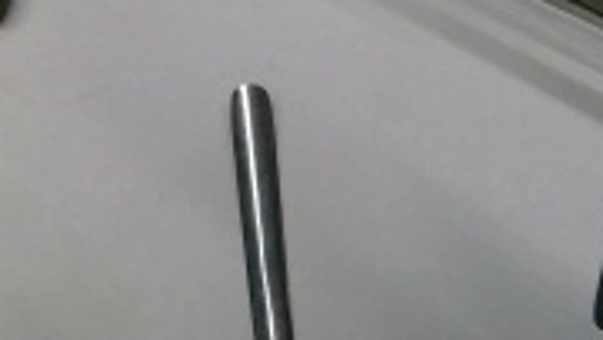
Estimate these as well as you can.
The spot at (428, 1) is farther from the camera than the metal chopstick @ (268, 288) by 52 millimetres.
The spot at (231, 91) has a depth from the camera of 182 millimetres.
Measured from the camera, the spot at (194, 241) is 156 millimetres away.
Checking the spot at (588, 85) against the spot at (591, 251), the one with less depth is the spot at (591, 251).
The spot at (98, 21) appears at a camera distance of 194 millimetres.
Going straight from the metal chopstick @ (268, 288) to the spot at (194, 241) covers 19 millimetres.
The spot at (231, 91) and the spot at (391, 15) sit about 50 millimetres from each other.
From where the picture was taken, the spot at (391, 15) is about 200 millimetres away.
